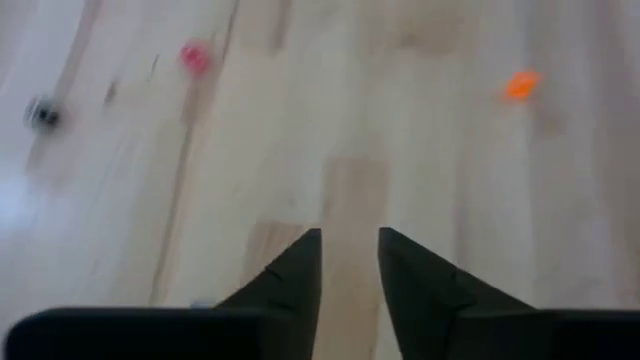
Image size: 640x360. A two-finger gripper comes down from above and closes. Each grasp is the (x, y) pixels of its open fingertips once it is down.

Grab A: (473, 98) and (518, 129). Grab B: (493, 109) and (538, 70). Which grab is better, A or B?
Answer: B

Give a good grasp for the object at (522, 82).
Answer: [[496, 74], [539, 106]]

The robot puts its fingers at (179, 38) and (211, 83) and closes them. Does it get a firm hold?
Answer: Yes

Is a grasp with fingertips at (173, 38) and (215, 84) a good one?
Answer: Yes

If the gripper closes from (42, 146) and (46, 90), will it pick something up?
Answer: Yes

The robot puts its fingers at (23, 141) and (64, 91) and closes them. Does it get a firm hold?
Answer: Yes

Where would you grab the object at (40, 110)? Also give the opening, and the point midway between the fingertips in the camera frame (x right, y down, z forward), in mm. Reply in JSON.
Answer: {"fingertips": [[13, 135], [78, 98]], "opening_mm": 53, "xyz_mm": [-208, -50, 241]}

